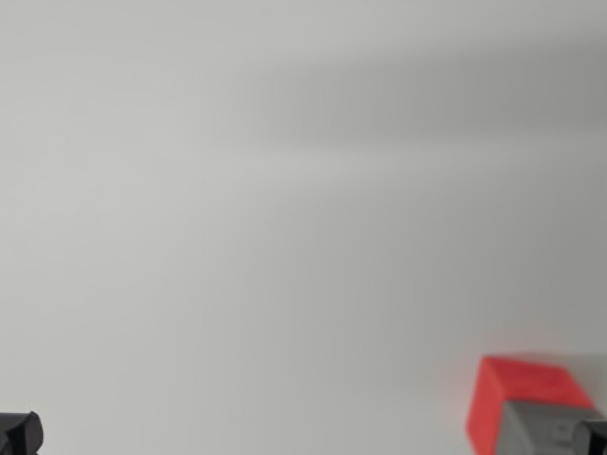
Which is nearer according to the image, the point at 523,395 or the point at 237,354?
the point at 523,395

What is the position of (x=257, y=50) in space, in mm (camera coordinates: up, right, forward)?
(103, -27, 396)

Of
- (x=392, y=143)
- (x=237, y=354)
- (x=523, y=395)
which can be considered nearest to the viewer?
(x=523, y=395)

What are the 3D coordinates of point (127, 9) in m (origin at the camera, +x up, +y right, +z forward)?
(0.126, -0.101, 0.396)

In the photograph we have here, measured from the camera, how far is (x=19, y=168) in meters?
0.415

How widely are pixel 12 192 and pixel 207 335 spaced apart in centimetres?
14.9

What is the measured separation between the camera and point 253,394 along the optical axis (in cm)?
43.5

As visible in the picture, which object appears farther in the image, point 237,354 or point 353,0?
point 237,354

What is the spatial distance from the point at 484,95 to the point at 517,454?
0.204 m

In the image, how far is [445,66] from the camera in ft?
1.289

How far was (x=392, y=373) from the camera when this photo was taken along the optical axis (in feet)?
1.406

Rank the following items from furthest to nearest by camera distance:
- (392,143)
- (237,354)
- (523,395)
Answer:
(237,354), (392,143), (523,395)

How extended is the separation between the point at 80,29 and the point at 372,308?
24.2 cm

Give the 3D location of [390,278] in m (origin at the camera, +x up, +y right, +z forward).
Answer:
(-0.032, 0.055, 0.417)

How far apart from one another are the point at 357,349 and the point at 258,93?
172 mm

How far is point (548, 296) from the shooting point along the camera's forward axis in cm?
41.5

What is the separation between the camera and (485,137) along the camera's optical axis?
0.399 metres

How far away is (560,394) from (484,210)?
11.8 centimetres

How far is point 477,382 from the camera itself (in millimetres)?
424

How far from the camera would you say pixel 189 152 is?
40.9 centimetres

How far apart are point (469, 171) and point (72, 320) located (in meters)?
0.269

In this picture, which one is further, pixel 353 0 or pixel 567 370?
pixel 567 370

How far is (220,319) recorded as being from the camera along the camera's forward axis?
427 mm
